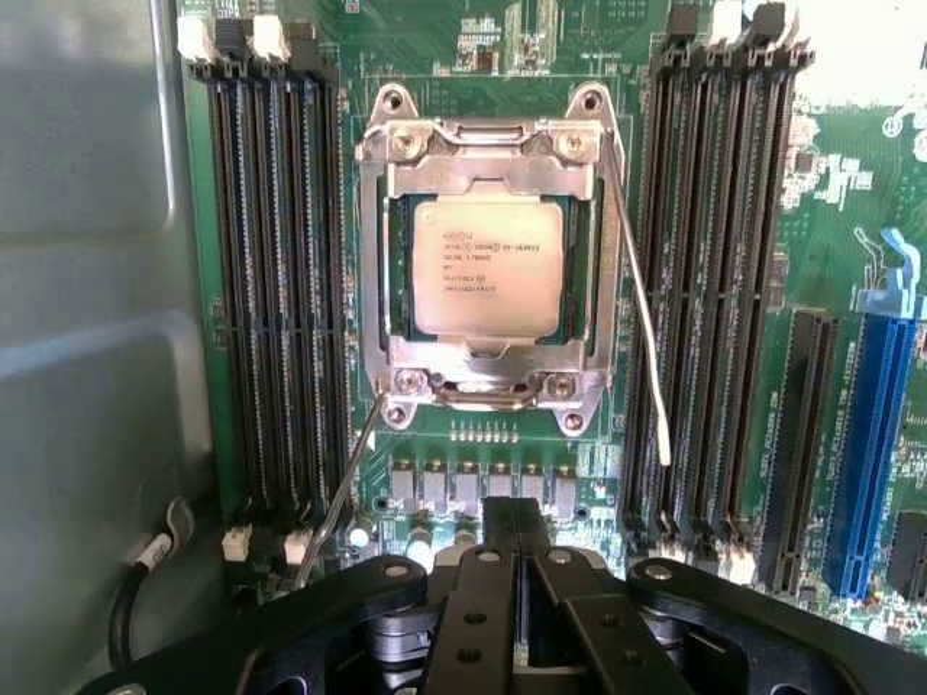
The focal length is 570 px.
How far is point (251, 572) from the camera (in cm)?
20.2
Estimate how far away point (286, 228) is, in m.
0.170
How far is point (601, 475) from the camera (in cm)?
18.2
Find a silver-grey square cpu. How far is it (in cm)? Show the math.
Location: (487, 270)
Edge pixels: (411, 269), (562, 272)
Size in the image = sqrt((562 - 411)^2 + (272 - 269)^2) = 151 px
True size ≈ 4.3 cm
Depth = focal length * true size / size in the image = 570 * 4.3 / 151 = 16.2 cm
